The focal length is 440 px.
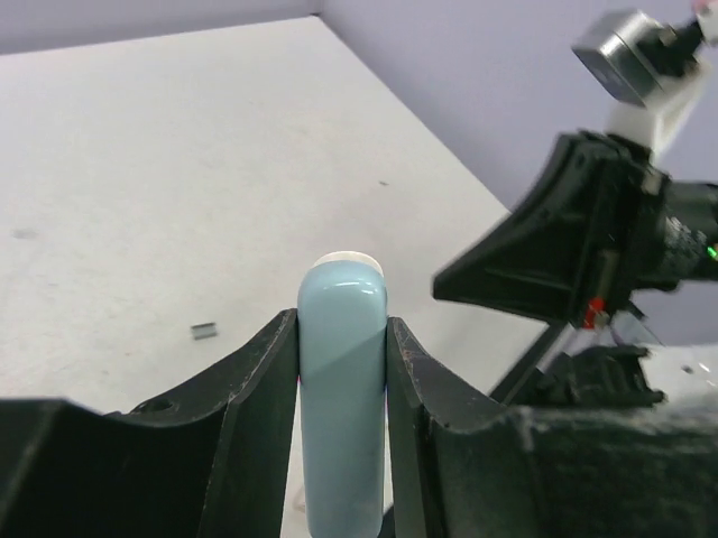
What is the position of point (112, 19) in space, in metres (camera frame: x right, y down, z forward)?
(-0.348, -0.363, 0.622)

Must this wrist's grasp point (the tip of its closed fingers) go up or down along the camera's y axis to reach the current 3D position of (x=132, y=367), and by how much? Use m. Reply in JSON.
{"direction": "down", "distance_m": 0.071}

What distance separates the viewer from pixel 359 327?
0.436ft

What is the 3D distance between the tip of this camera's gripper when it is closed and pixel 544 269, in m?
0.151

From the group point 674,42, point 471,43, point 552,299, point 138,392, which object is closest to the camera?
point 674,42

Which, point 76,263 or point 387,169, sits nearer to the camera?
point 76,263

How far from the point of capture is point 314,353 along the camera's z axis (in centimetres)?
10.5

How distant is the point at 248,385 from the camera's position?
86 millimetres

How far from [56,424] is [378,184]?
65.0 centimetres

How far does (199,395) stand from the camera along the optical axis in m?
0.080

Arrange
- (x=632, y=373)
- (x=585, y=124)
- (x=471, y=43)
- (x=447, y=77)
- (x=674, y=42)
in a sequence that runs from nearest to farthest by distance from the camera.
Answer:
(x=674, y=42) → (x=632, y=373) → (x=585, y=124) → (x=471, y=43) → (x=447, y=77)

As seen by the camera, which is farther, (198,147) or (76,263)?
(198,147)

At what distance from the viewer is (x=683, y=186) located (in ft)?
0.753

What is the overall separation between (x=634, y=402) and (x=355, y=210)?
397 millimetres

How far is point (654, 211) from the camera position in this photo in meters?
0.208

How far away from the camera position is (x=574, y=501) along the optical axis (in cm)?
2.9

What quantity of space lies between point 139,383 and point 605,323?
386 mm

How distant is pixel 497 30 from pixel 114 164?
0.580 metres

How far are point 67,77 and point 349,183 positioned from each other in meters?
0.388

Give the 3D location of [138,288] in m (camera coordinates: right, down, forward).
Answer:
(-0.225, 0.015, 0.453)

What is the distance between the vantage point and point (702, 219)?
0.726 ft

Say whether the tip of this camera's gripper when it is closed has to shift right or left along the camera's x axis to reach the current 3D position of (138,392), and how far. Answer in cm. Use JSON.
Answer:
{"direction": "left", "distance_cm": 19.6}

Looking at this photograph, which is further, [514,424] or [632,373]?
[632,373]

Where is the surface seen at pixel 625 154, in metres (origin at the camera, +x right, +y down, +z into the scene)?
(0.128, -0.057, 0.208)

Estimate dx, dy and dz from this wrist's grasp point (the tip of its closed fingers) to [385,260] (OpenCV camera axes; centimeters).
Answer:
(4.3, -3.5, 44.2)

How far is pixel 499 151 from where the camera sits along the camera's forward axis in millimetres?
757

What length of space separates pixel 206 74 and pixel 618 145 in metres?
0.609
